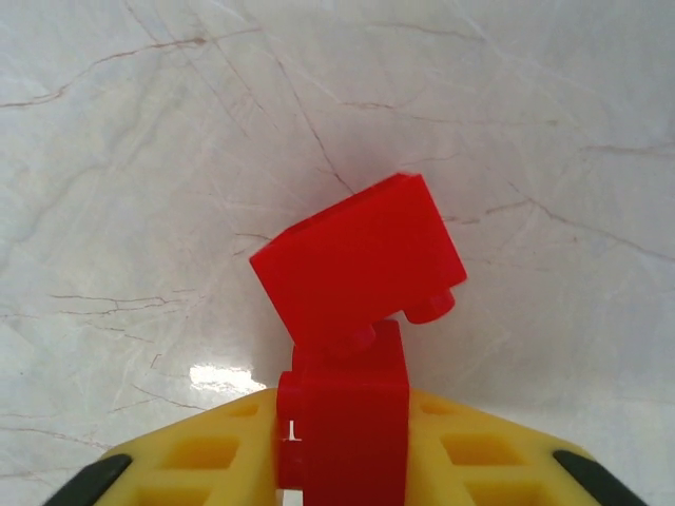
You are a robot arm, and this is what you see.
The estimated depth of the red lego at x=360, y=264 from the camera is 0.068 m.
Seen from the camera, pixel x=24, y=312 lies at a depth of 0.110 m.
Ranking pixel x=355, y=256 and pixel x=624, y=172 by depth, the farther comes out as pixel x=624, y=172.
